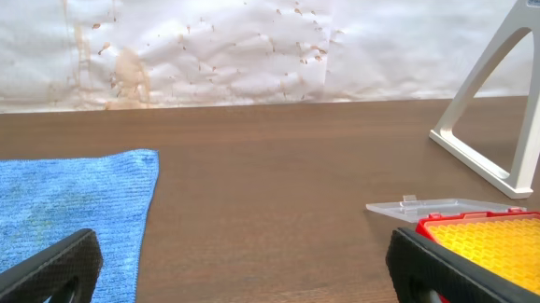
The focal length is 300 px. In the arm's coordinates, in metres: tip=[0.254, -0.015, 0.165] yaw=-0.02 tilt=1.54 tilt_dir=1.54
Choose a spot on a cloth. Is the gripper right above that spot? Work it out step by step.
Cloth: at (38, 204)
Going straight down, the gripper lands: below the image
Offset right in the image: about -0.241 m
Offset up in the image: about 0.192 m
Image right, in the arm's axes = (cos(yaw), sin(yaw)) = (cos(-0.02), sin(-0.02)) = (1.000, -0.020)
Image up, in the arm's axes = (-sin(yaw), cos(yaw)) = (0.020, 1.000)
Move = offset right * image right + offset up * image up = -0.241 * (1.000, -0.020) + 0.192 * (0.020, 1.000) = (-0.237, 0.197) m
Target = tip + move = (0.254, -0.015) + (-0.237, 0.197) = (0.017, 0.182) m
Length of the move = sqrt((-0.237)^2 + 0.197^2) = 0.308 m
Lined up (within 0.02 m)? 0.308 >= 0.02, so no
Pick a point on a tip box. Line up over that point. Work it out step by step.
Tip box: at (486, 239)
Going straight down, the gripper lands: below the image
Offset right in the image: about 0.207 m
Offset up in the image: about 0.125 m
Image right, in the arm's axes = (cos(yaw), sin(yaw)) = (cos(-0.02), sin(-0.02)) = (1.000, -0.020)
Image up, in the arm's axes = (-sin(yaw), cos(yaw)) = (0.020, 1.000)
Move = offset right * image right + offset up * image up = 0.207 * (1.000, -0.020) + 0.125 * (0.020, 1.000) = (0.209, 0.121) m
Target = tip + move = (0.254, -0.015) + (0.209, 0.121) = (0.463, 0.106) m
Length of the move = sqrt(0.209^2 + 0.121^2) = 0.241 m
Lined up already (within 0.02 m)? 0.241 >= 0.02, so no
